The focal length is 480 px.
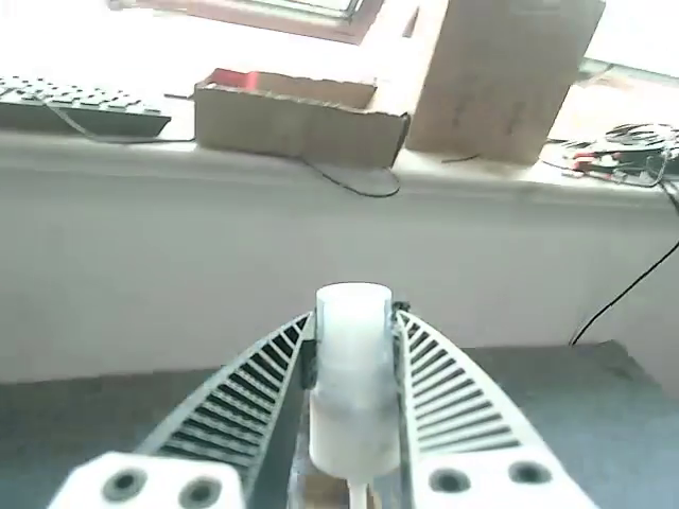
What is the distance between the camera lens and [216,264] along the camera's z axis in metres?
0.501

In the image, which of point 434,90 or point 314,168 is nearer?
point 314,168

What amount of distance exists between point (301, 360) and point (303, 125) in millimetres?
333

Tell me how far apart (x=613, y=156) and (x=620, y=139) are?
0.068 metres

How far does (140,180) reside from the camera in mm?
433

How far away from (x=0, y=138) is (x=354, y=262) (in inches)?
13.81

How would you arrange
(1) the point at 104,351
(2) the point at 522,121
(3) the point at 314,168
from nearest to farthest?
1. (3) the point at 314,168
2. (1) the point at 104,351
3. (2) the point at 522,121

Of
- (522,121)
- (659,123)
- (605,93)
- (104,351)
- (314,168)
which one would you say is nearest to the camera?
(314,168)

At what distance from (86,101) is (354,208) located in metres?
0.269

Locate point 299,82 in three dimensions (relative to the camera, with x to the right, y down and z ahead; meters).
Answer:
(-0.040, -0.175, 0.486)

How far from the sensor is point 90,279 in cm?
46.4

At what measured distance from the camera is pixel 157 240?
467 millimetres

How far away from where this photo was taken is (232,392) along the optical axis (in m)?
0.102

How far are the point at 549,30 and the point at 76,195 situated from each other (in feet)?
1.654

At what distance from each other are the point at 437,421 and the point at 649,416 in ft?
2.314

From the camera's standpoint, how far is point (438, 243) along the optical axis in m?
0.584

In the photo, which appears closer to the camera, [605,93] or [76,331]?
[76,331]

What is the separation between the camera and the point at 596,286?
28.20 inches

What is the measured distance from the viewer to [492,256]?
62.1cm

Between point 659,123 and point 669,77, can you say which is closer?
point 659,123

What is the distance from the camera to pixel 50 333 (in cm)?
47.6

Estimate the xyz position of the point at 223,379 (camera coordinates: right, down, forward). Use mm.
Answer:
(-26, 28, 107)

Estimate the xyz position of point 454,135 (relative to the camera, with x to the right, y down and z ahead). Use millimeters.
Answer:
(136, -141, 565)
